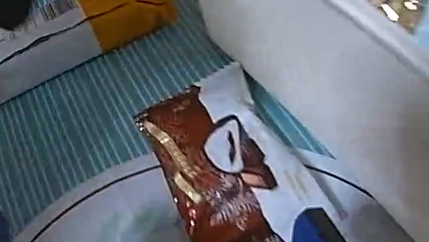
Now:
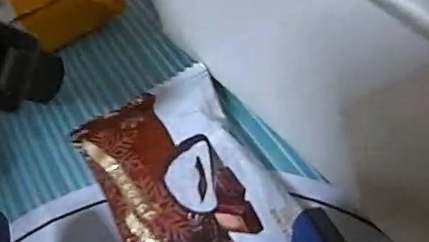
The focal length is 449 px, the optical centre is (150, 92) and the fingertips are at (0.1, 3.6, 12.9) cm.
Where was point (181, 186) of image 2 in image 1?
[216, 153]
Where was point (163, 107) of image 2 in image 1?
[206, 95]
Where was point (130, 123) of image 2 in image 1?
[180, 108]
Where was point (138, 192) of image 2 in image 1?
[184, 157]
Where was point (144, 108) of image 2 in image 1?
[191, 96]
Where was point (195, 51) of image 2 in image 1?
[233, 52]
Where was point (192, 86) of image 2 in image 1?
[229, 79]
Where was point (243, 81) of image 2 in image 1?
[271, 80]
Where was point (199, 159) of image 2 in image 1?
[231, 133]
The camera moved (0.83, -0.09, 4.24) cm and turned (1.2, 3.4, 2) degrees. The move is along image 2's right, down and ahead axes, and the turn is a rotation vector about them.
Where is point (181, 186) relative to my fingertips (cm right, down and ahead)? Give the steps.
In image 1: (216, 153)
Lens distortion: small
With the camera's turn undone = (216, 153) rotated by (-1.2, -3.4, -2) degrees = (191, 160)
Parallax in y = 160 − 186 = -26 px
Pixels from centre = 160 − 92 = 68 px
Depth = (focal length × move down − pixels from centre × move ahead) ÷ parallax = (449 × (-0.09) − 68 × 4.24) ÷ (-26) = (-40.41 − 288.32) ÷ (-26) = -328.73 ÷ (-26) = 12.6 cm
Right of the camera = (x − centre x) × depth ÷ focal length = (181 − 150) × 12.6 ÷ 449 = 0.9 cm
Down from the camera = (y − centre y) × depth ÷ focal length = (186 − 92) × 12.6 ÷ 449 = 2.6 cm
Offset = (right, down, depth) − fingertips = (0.9, 2.6, 12.6) − (0.1, 3.6, 12.9) = (0.8, -1.0, -0.3) cm
If I closed now, would that point be between the fingertips? maybe
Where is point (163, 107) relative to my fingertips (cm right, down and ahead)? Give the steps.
In image 1: (206, 95)
Lens distortion: small
With the camera's turn undone = (206, 95) rotated by (-1.2, -3.4, -2) degrees = (179, 103)
Parallax in x = 179 − 163 = 16 px
Pixels from centre = 179 − 150 = 29 px
Depth = (focal length × move right − pixels from centre × move ahead) ÷ parallax = (449 × 0.83 − 29 × 4.24) ÷ 16 = (372.67 − 122.96) ÷ 16 = 249.71 ÷ 16 = 15.6 cm
Right of the camera = (x − centre x) × depth ÷ focal length = (163 − 150) × 15.6 ÷ 449 = 0.5 cm
Down from the camera = (y − centre y) × depth ÷ focal length = (107 − 92) × 15.6 ÷ 449 = 0.5 cm
Offset = (right, down, depth) − fingertips = (0.5, 0.5, 15.6) − (0.1, 3.6, 12.9) = (0.4, -3.1, 2.7) cm
If I closed now, would that point be between the fingertips? no
